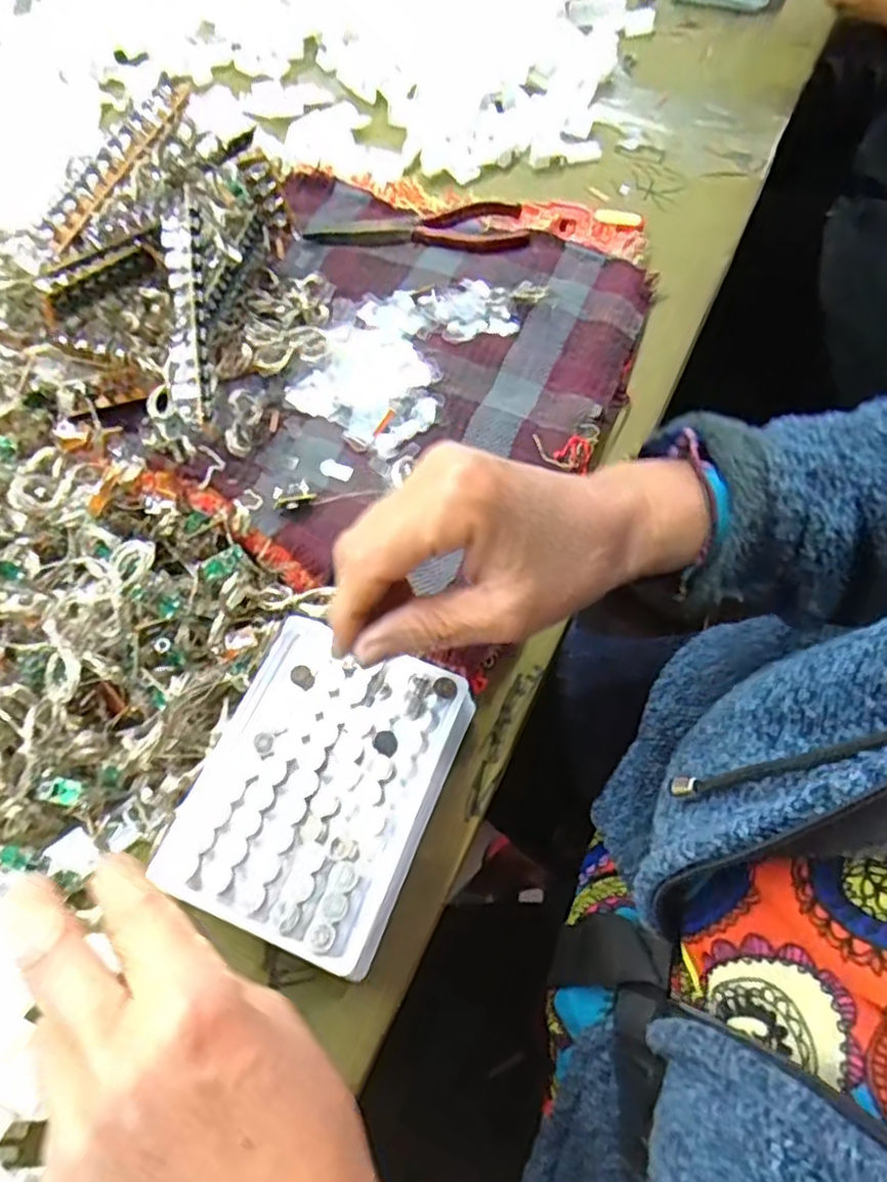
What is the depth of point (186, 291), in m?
0.35
